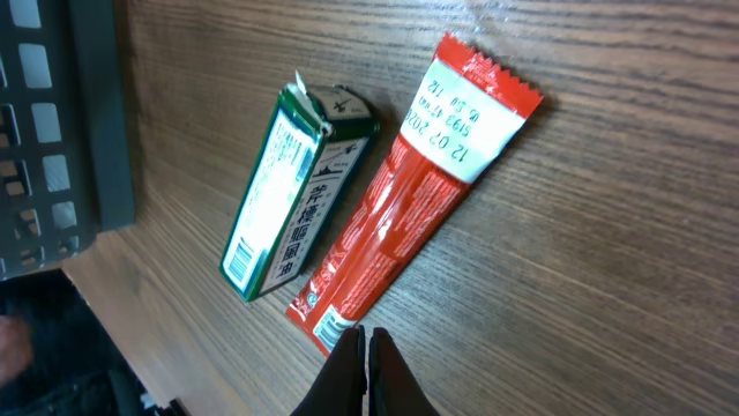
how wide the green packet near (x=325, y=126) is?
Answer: 38 millimeters.
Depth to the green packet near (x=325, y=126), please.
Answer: 118 millimeters.
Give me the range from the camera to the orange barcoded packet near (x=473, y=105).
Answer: 105 millimeters.
